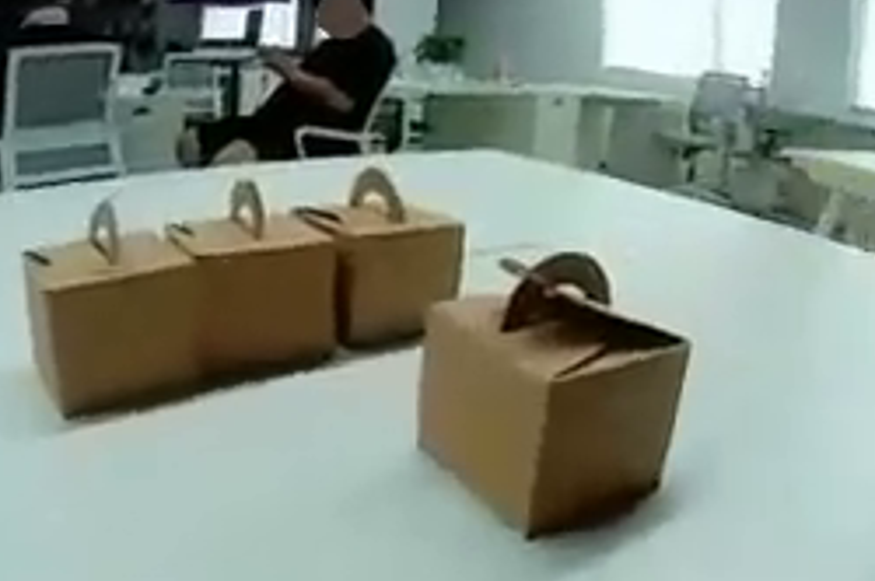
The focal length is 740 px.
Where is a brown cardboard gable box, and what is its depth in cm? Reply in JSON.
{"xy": [551, 393], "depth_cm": 30.3}
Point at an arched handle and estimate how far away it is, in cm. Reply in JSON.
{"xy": [558, 271], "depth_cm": 35.0}
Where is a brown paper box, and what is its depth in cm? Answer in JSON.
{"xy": [397, 250], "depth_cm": 51.8}
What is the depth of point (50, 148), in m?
2.438
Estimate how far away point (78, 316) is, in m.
0.392
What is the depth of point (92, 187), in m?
1.051
